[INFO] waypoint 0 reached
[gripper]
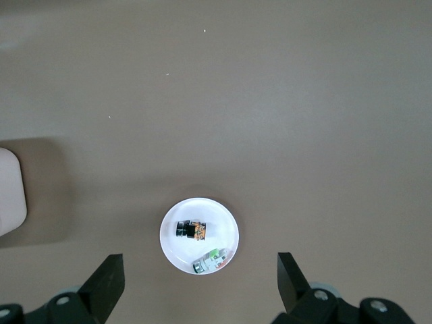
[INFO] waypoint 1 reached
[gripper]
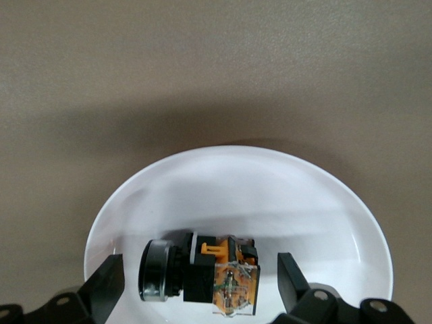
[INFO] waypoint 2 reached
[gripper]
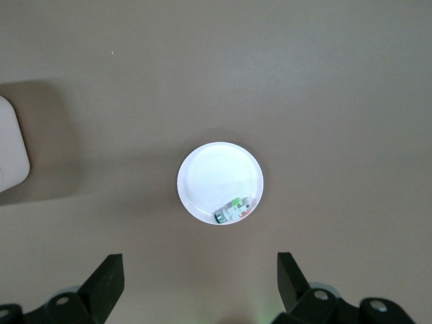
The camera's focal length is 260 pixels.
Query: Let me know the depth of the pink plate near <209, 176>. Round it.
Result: 57 centimetres from the camera.
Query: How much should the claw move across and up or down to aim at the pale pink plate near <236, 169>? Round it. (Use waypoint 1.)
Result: 2 centimetres right and 6 centimetres up, roughly.
